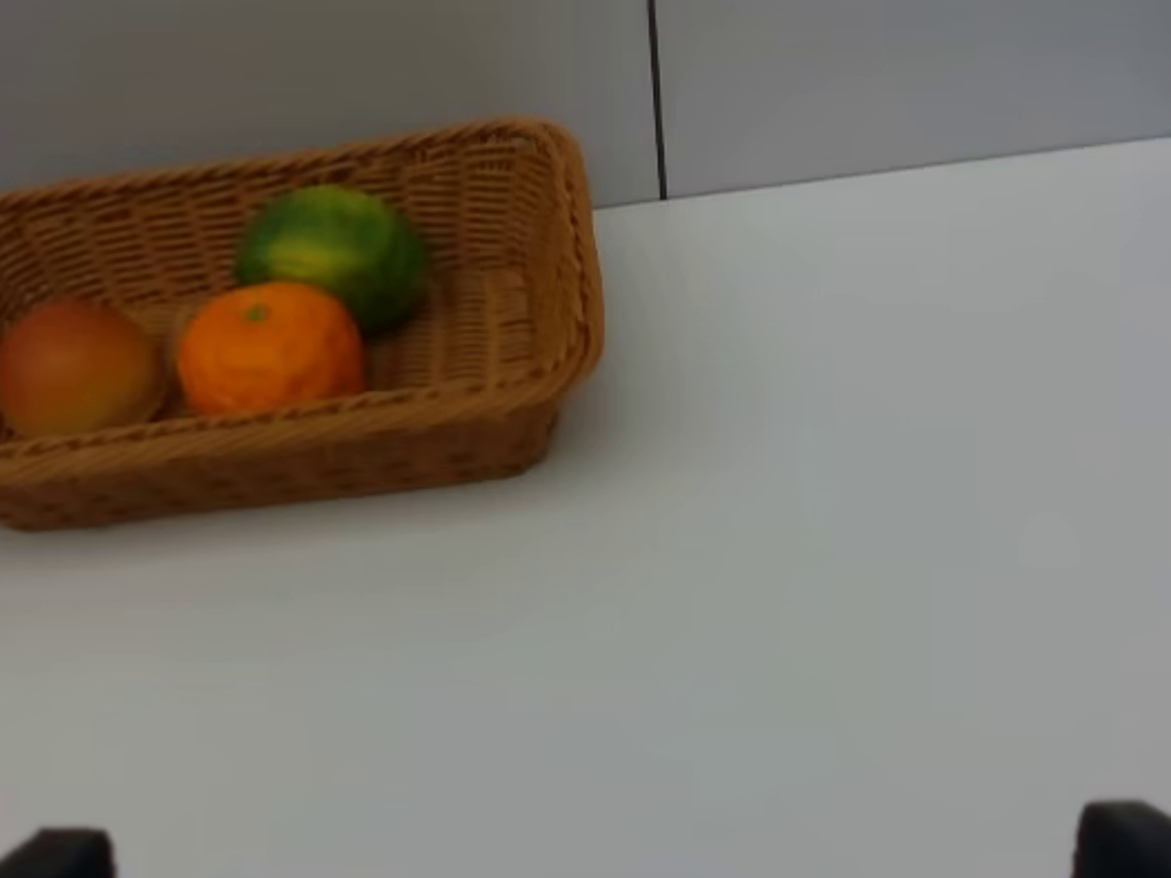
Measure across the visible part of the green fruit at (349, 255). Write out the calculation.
True span ≈ 7.7 cm
Opposite edges: (255, 220), (425, 284)
Span in the image = √((425 - 255)² + (284 - 220)²) = 182 px
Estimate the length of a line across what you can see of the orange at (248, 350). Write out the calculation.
True span ≈ 7.1 cm
Opposite edges: (179, 364), (355, 329)
Span in the image = √((355 - 179)² + (364 - 329)²) = 179 px
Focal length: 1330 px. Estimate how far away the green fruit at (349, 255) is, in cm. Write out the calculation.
Depth = focal length · true span / span in the image = 1330 · 7.7 / 182 = 56.3 cm
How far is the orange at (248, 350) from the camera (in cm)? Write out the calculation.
Depth = focal length · true span / span in the image = 1330 · 7.1 / 179 = 52.8 cm
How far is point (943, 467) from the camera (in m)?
0.522
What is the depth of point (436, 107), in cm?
61.6
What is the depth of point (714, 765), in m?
0.444
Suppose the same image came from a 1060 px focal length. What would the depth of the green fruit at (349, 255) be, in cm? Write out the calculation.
Depth = focal length · true span / span in the image = 1060 · 7.7 / 182 = 44.8 cm
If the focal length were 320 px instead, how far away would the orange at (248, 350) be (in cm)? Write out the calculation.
Depth = focal length · true span / span in the image = 320 · 7.1 / 179 = 12.7 cm
